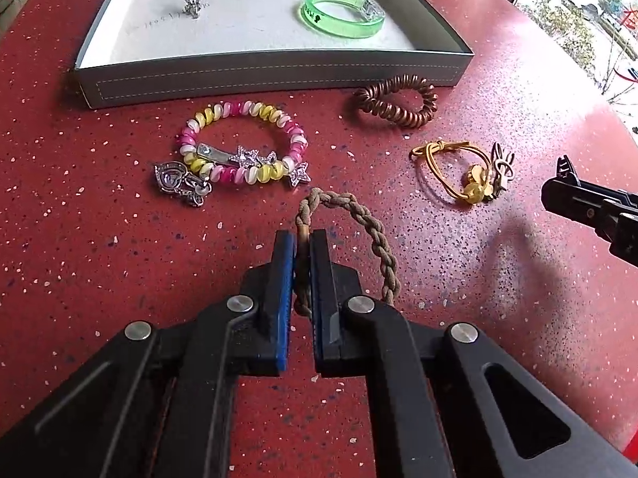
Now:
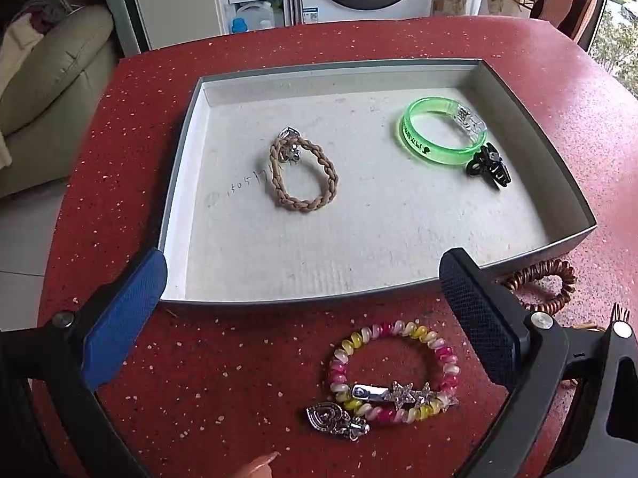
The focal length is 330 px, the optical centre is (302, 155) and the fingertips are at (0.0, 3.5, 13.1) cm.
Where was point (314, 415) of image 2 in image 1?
[161, 176]
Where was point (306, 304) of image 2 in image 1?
[173, 71]
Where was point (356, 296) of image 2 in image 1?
[216, 58]
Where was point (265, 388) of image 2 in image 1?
[124, 158]
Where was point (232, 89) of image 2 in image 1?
out of view
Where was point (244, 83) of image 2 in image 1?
out of view
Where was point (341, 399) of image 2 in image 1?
[187, 159]
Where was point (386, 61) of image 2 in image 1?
out of view
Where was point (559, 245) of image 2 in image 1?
[422, 55]
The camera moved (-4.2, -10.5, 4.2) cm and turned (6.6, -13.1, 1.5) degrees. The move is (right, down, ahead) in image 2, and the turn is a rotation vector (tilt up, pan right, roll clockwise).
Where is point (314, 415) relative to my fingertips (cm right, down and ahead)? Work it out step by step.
Same point in image 1: (161, 176)
Lens distortion: too large to triangulate
Depth ≈ 13.4 cm
Right of the camera ≈ 0.6 cm
Down from the camera ≈ 13.7 cm
Offset = (right, down, depth) - fingertips = (0.6, 13.7, 13.4) - (0.0, 3.5, 13.1) = (0.6, 10.2, 0.3) cm
Would closing now pinch that exact spot? no
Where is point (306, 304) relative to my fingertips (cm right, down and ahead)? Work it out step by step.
Same point in image 1: (173, 71)
Lens distortion: too large to triangulate
Depth ≈ 15.7 cm
Right of the camera ≈ 0.2 cm
Down from the camera ≈ 7.6 cm
Offset = (right, down, depth) - fingertips = (0.2, 7.6, 15.7) - (0.0, 3.5, 13.1) = (0.2, 4.1, 2.6) cm
Would closing now pinch that exact spot? no
